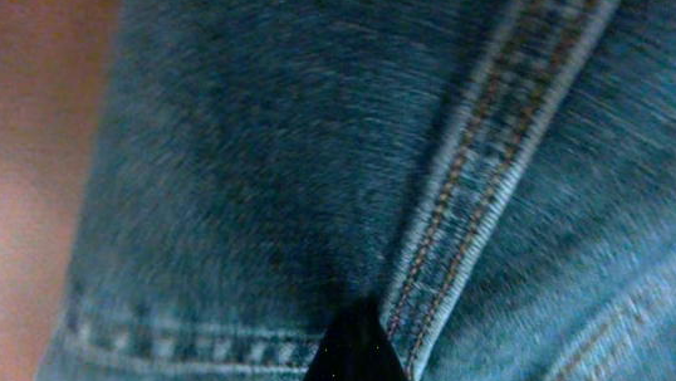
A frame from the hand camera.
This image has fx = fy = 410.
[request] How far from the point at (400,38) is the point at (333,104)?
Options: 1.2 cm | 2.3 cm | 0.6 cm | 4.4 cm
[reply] 2.3 cm
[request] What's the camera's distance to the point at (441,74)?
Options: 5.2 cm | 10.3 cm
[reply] 10.3 cm
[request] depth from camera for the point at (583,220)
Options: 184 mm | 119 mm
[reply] 119 mm
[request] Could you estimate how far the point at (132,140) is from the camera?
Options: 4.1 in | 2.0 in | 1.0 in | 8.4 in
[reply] 4.1 in
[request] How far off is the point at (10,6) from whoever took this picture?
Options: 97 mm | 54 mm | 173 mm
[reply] 97 mm
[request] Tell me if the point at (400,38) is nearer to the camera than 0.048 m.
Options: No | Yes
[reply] No
